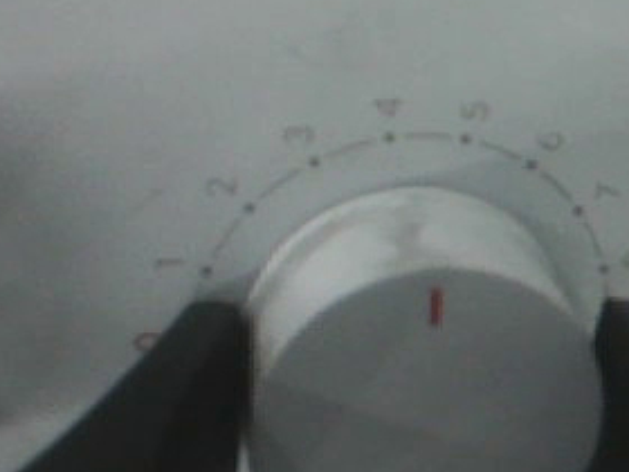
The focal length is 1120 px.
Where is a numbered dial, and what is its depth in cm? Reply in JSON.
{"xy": [418, 394], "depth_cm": 10.9}
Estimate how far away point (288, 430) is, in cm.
10.7
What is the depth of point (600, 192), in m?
0.120
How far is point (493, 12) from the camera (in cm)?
11.2
